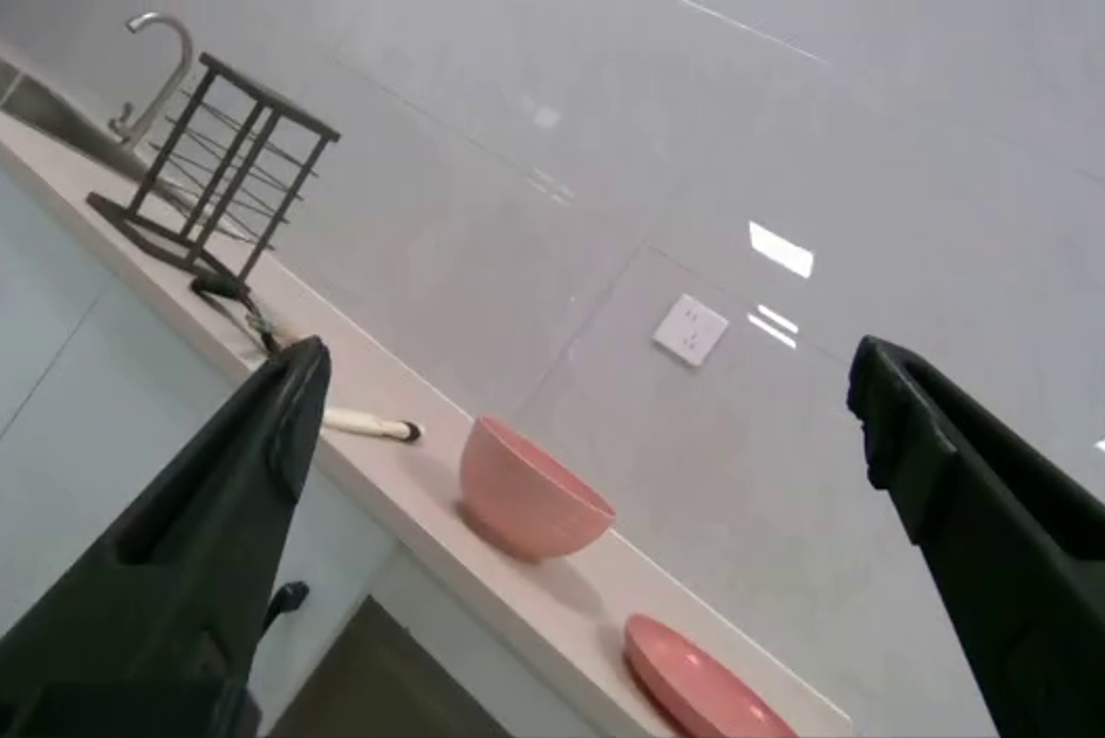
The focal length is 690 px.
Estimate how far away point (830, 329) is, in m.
0.965
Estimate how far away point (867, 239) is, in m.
0.969
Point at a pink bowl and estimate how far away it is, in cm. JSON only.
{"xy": [533, 509], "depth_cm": 51.1}
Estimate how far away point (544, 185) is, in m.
1.158
